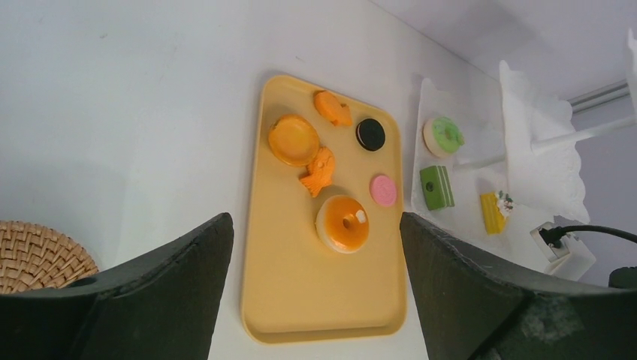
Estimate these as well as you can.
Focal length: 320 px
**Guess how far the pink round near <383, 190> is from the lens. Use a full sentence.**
The depth of the pink round near <383, 190> is 45.3 cm.

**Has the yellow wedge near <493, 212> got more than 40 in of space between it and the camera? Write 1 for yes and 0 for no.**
0

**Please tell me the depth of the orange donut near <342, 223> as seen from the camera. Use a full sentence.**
The orange donut near <342, 223> appears at a camera distance of 37.6 cm.

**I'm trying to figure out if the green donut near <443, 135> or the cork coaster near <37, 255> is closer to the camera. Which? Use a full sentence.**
Of the cork coaster near <37, 255> and the green donut near <443, 135>, the one nearer the lens is the cork coaster.

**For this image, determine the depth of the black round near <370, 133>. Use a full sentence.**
The black round near <370, 133> appears at a camera distance of 45.9 cm.

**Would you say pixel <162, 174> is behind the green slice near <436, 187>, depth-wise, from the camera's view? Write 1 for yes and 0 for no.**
0

